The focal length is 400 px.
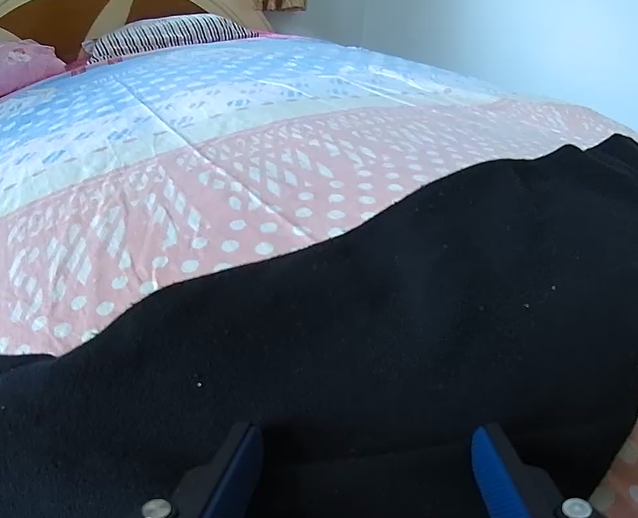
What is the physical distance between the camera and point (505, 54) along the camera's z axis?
1.49m

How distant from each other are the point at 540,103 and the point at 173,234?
68.4cm

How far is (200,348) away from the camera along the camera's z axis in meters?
0.13

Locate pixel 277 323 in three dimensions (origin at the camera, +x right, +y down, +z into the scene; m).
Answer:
(-0.015, 0.023, 0.143)

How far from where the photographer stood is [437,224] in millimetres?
196

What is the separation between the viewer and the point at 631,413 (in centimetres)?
11.5

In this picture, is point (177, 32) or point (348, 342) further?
point (177, 32)

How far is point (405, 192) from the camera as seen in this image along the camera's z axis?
0.851 ft

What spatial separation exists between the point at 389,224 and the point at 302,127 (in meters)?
0.22

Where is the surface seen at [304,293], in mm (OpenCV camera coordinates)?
(-6, 13, 157)

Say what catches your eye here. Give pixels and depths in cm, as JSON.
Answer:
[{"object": "striped pillow", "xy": [166, 35], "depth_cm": 123.7}, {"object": "pink dotted bed cover", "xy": [179, 176], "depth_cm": 29.2}]

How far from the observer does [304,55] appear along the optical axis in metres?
0.88

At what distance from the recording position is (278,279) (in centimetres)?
16.0

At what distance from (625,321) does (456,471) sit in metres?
0.13

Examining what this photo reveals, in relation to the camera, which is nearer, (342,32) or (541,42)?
(541,42)

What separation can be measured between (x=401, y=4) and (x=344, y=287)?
7.369 feet

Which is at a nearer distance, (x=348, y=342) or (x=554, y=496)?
(x=554, y=496)

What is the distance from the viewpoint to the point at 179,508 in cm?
6.6
